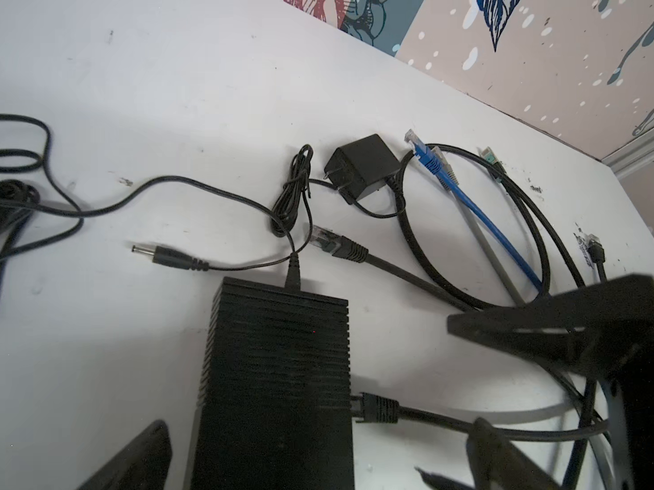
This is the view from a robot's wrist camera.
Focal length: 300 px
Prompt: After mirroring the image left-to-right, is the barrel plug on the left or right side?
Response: right

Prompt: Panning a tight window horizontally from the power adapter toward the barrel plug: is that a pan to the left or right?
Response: left

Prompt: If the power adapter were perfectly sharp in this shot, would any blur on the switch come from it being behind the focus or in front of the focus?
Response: in front of the focus

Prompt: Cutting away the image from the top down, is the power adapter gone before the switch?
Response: yes

